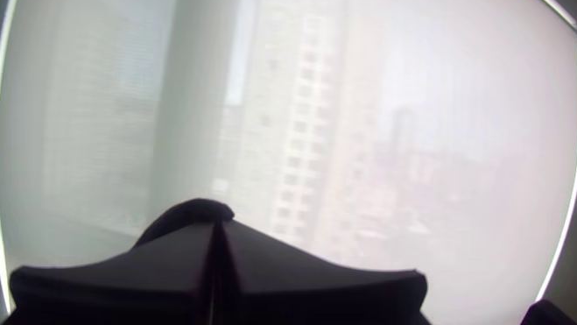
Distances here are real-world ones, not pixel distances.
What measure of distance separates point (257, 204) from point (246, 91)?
235 mm

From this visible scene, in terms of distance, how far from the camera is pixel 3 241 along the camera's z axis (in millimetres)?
554

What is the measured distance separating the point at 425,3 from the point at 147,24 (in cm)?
66.3

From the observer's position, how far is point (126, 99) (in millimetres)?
565

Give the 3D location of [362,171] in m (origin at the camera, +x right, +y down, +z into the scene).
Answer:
(0.162, 0.020, 0.650)

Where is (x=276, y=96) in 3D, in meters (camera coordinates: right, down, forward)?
(-0.023, -0.133, 0.607)

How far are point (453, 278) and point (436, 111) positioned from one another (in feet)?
1.506

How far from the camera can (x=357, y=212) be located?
66.1cm

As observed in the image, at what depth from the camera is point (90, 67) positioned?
21.36 inches

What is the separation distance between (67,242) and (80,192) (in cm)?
14.5

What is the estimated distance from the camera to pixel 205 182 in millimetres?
609

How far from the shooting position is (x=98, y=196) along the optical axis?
57.8 cm

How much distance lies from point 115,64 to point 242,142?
331mm

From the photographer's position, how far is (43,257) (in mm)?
574

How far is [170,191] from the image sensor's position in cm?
60.0

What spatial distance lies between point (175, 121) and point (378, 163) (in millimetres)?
447

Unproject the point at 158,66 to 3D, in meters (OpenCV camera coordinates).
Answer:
(-0.265, -0.204, 0.567)

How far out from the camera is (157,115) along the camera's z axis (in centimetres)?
57.9
